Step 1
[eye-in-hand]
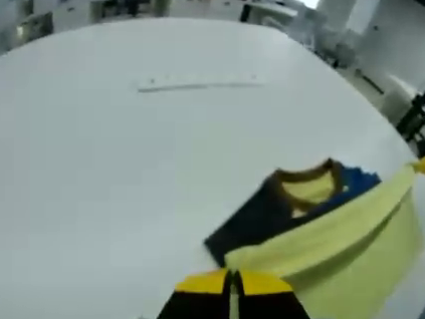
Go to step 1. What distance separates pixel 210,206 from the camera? 234 mm
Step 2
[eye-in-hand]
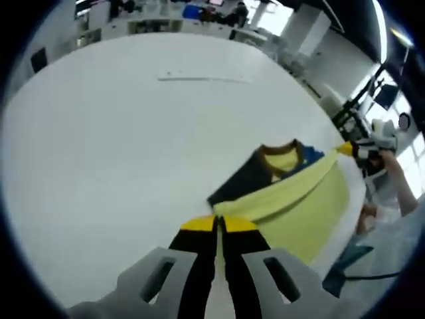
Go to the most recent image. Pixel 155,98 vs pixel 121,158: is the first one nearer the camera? No
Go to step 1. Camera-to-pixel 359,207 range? 213 mm
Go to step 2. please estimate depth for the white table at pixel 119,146 172 mm
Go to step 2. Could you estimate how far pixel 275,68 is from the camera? 629 mm
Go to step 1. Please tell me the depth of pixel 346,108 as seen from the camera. 494 mm
